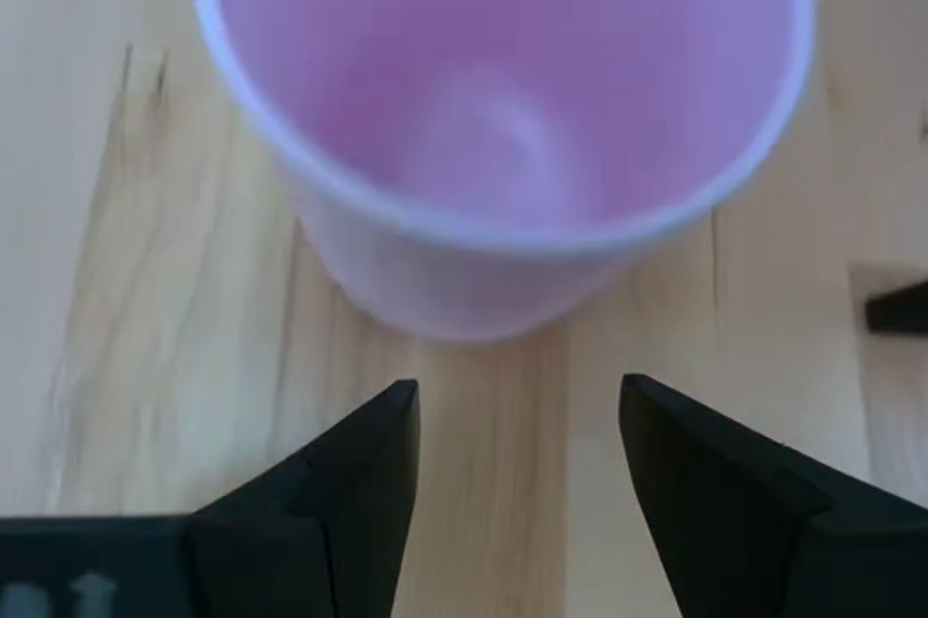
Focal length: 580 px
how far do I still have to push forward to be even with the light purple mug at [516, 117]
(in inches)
About 3.0 inches along the axis.
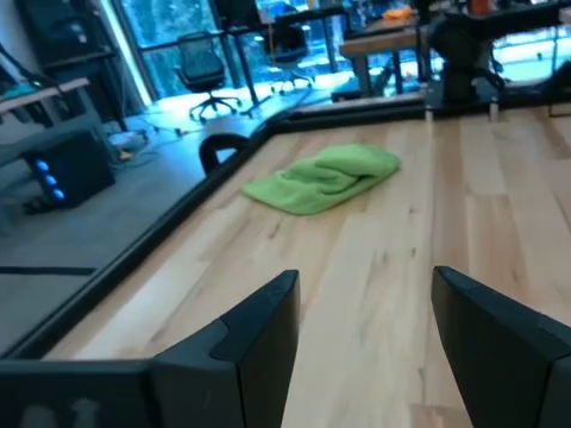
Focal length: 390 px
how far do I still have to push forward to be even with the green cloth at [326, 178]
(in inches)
About 14.1 inches along the axis.
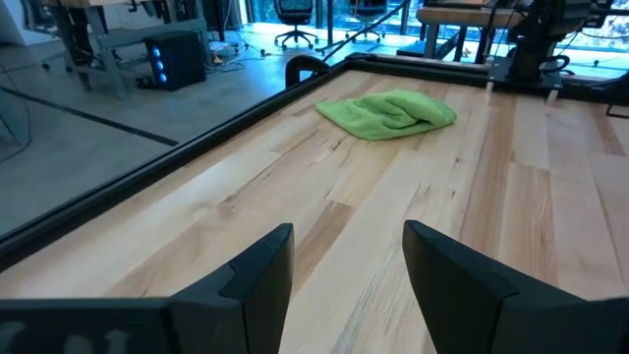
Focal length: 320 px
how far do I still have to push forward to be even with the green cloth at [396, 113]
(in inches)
About 13.8 inches along the axis.
